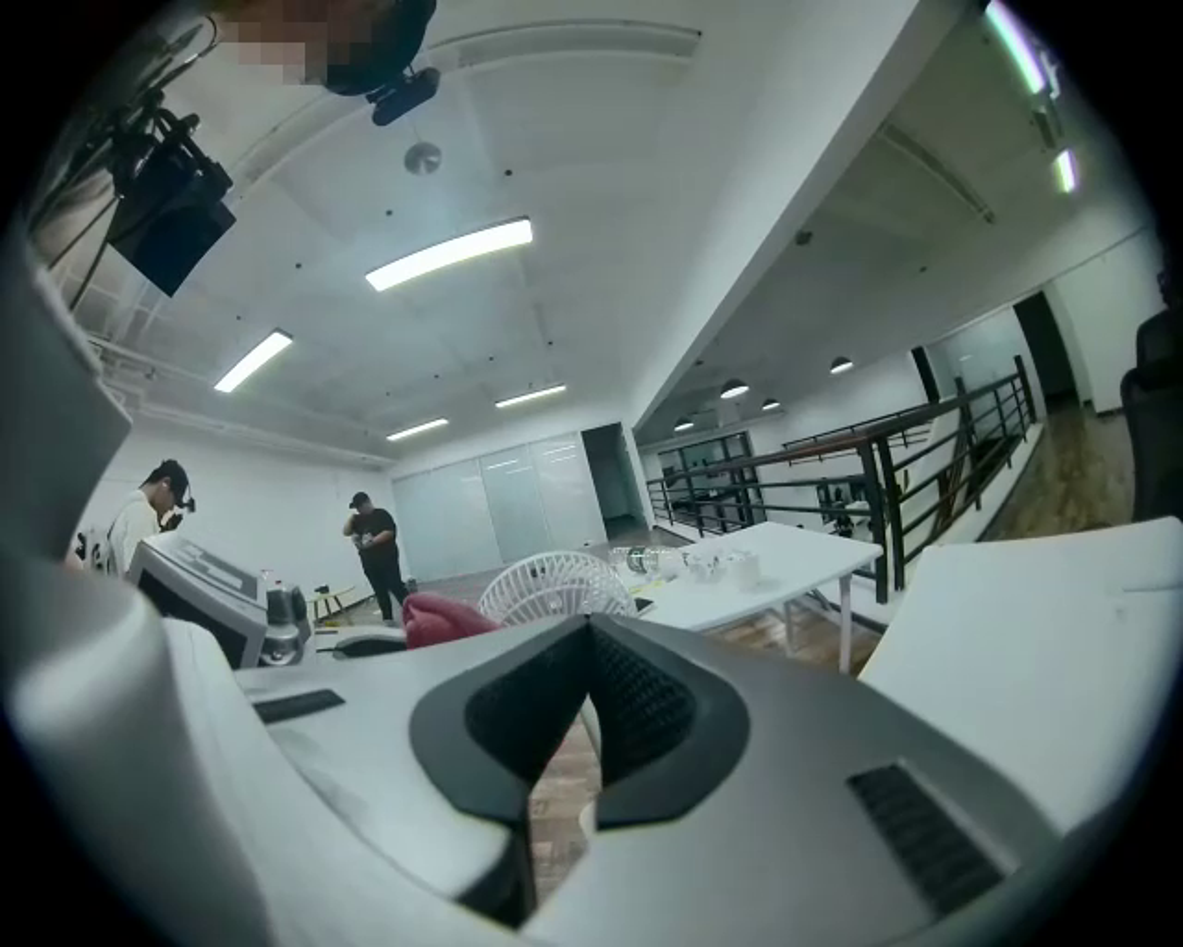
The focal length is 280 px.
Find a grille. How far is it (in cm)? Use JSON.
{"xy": [549, 590], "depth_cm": 20.2}
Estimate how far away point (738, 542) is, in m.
0.905
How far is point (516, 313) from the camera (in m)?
3.331
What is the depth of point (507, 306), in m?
3.131
